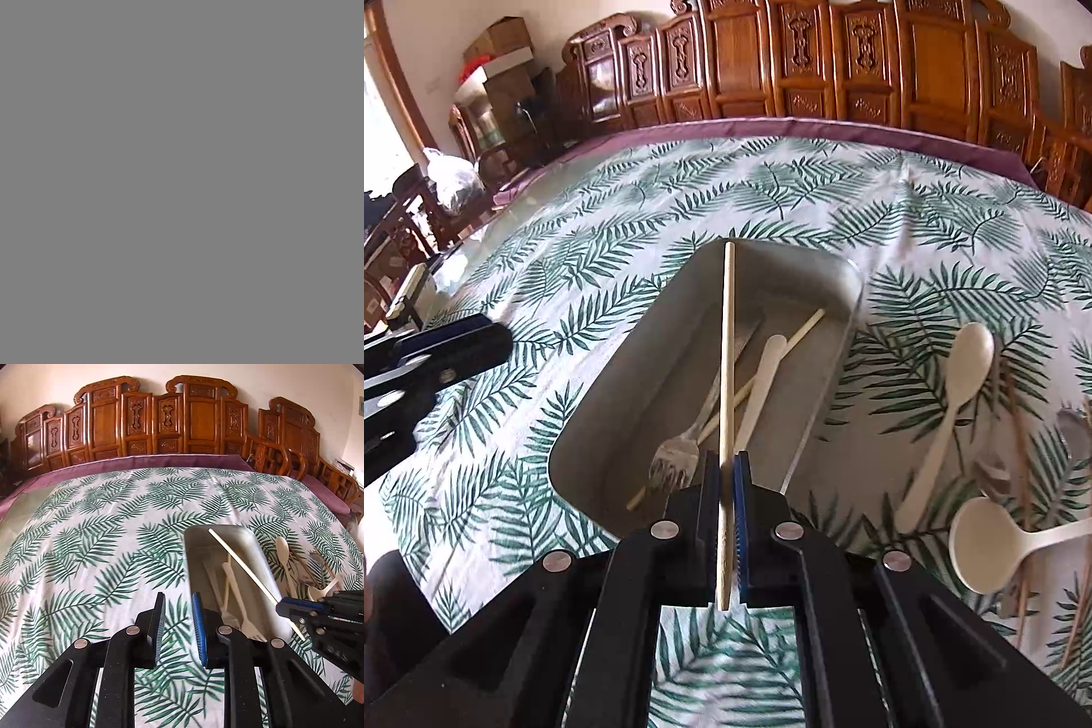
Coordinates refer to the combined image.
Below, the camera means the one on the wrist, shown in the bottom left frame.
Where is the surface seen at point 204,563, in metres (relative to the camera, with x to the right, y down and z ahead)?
(0.039, 0.031, 0.291)

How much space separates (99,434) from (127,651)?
1.382 metres

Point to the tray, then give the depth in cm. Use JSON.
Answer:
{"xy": [193, 560], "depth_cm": 29.5}

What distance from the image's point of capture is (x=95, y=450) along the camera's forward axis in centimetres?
102.6

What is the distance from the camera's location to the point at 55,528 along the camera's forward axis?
0.353m

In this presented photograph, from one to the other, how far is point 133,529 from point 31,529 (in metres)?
0.326

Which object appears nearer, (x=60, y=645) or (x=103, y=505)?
(x=60, y=645)

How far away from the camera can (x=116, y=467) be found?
0.912 metres

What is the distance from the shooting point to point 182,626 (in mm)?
218

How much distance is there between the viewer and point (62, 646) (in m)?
0.174

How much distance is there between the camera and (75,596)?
0.769 feet

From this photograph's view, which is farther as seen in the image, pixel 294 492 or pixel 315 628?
pixel 294 492

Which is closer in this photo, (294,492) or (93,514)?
(93,514)

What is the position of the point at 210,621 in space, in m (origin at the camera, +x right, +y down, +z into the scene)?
(0.016, 0.042, 0.090)

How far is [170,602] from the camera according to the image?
243mm

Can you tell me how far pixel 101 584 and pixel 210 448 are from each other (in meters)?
1.202

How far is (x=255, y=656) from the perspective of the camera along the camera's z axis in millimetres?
65

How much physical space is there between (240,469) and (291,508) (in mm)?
584
